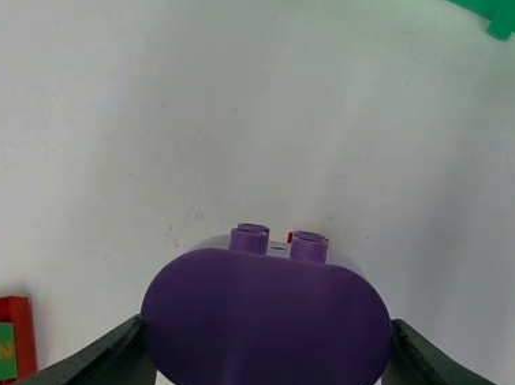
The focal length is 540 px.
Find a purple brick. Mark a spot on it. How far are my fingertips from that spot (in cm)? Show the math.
Where the fingertips would meet: pixel (269, 327), depth ≈ 14.9 cm
Purple brick: pixel (265, 329), depth ≈ 13.1 cm
Ahead = object depth - fingertip depth = 13.1 - 14.9 = -1.8 cm
Right of the fingertips ≈ 0.0 cm
Down from the fingertips ≈ -0.2 cm
Straight-line distance = sqrt(ahead^2 + right^2 + down^2) = sqrt((-1.8)^2 + 0.0^2 + (-0.2)^2) = 1.8 cm
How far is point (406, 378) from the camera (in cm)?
11.7
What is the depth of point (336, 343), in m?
0.13
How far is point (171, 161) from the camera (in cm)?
33.6
